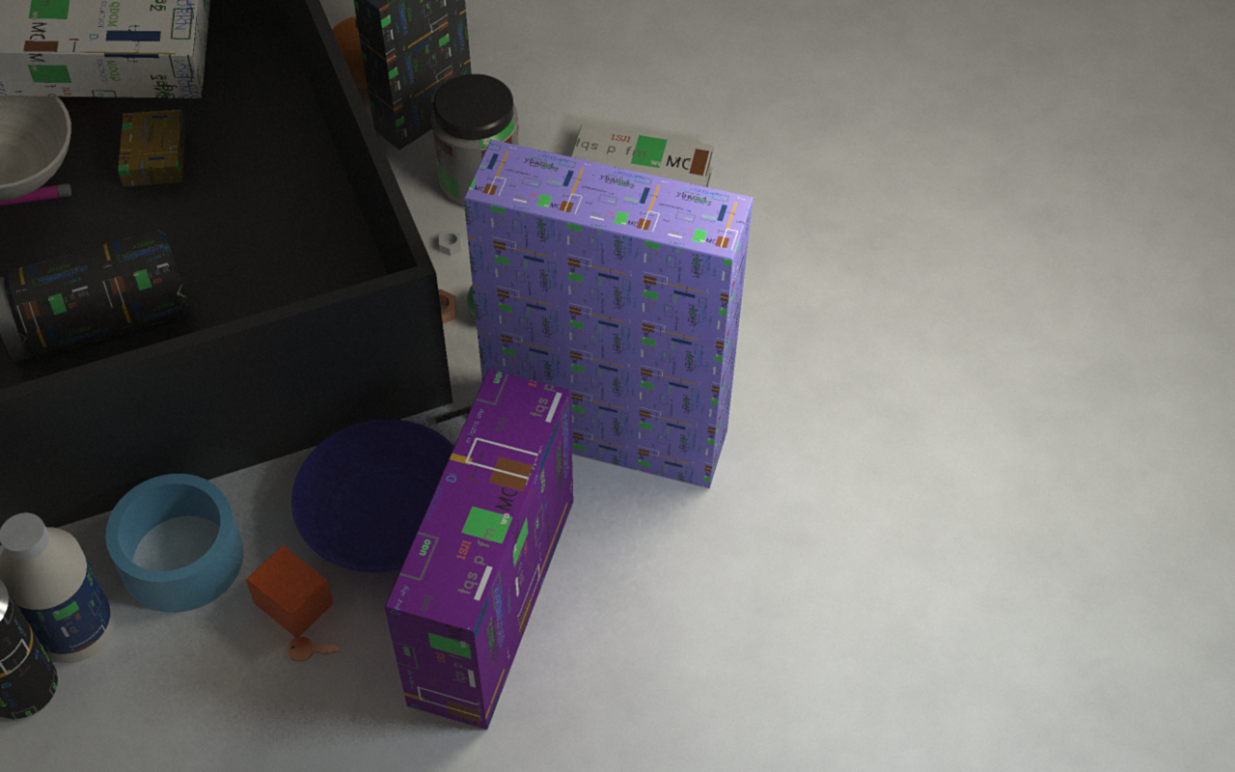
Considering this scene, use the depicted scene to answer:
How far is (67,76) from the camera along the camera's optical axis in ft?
4.78

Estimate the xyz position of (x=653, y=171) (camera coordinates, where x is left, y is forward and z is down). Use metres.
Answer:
(-0.032, 1.488, -0.191)

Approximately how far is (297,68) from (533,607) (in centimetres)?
62.4

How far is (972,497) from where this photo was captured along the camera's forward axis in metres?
1.33

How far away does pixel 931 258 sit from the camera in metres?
1.47

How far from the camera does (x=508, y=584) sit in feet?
3.79

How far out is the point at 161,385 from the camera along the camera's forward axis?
4.008 ft

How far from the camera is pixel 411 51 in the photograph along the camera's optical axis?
1464mm

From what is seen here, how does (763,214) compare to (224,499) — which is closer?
(224,499)

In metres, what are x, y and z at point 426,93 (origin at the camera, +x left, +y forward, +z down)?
(0.173, 1.516, -0.266)

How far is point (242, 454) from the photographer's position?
1.32 meters

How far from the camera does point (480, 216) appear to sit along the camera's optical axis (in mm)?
1138

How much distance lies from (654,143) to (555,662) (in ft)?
1.66

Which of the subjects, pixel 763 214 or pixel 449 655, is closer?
pixel 449 655

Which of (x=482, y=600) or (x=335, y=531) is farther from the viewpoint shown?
(x=335, y=531)

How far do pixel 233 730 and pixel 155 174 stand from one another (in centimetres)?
54.2

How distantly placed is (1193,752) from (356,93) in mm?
813
